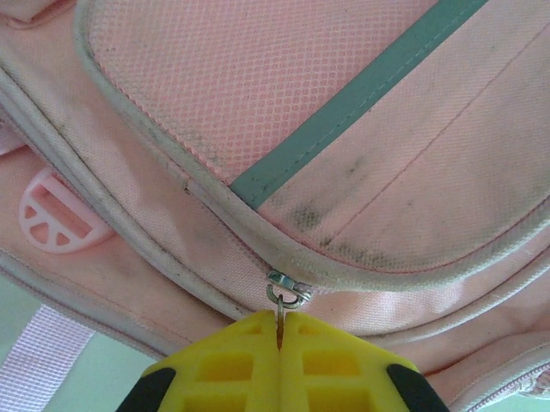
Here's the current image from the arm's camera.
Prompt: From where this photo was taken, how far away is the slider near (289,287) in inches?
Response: About 3.6 inches from the camera.

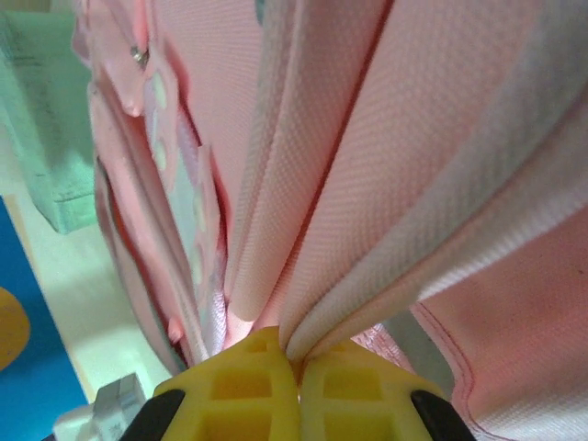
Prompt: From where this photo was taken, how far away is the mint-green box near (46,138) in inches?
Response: About 15.9 inches from the camera.

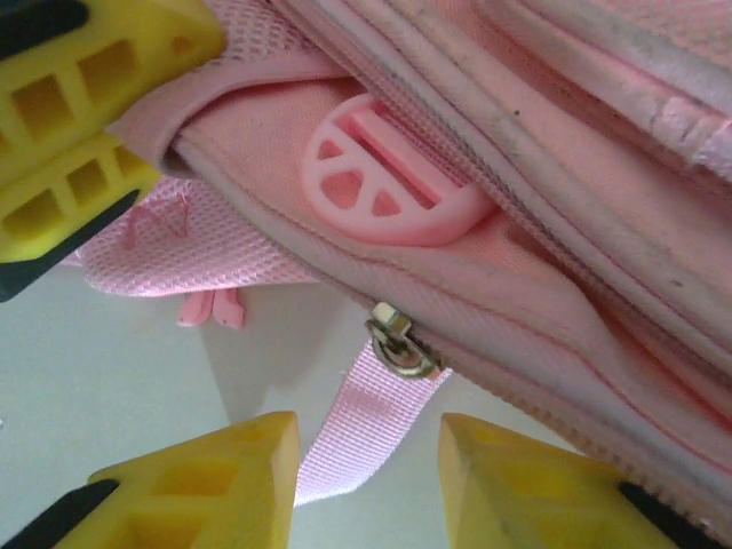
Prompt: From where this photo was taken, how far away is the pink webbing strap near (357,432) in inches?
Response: About 4.9 inches from the camera.

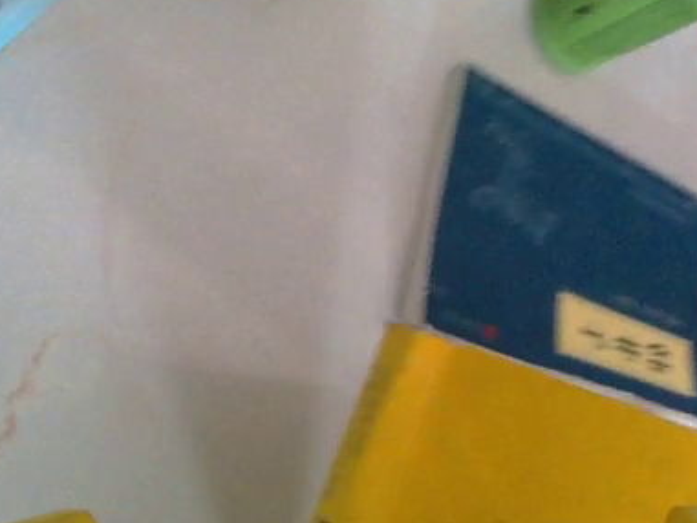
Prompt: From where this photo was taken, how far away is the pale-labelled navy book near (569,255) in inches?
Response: About 13.5 inches from the camera.

